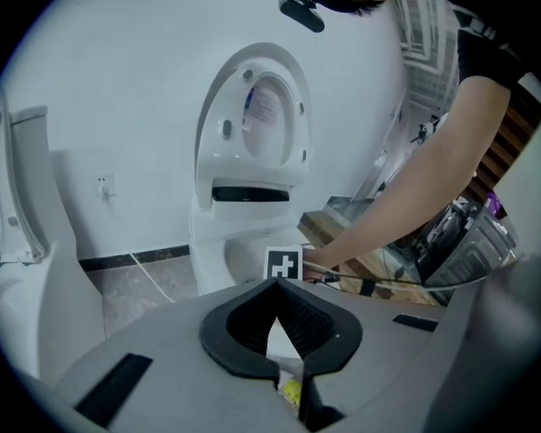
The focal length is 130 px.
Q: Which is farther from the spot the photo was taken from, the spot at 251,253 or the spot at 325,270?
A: spot at 251,253
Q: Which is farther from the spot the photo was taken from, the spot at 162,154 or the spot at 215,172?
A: spot at 162,154
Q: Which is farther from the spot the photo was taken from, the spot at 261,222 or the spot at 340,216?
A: spot at 340,216
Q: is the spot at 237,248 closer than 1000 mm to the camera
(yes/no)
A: yes
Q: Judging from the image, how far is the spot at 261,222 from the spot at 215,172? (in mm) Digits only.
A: 223
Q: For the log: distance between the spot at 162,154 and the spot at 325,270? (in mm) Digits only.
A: 583
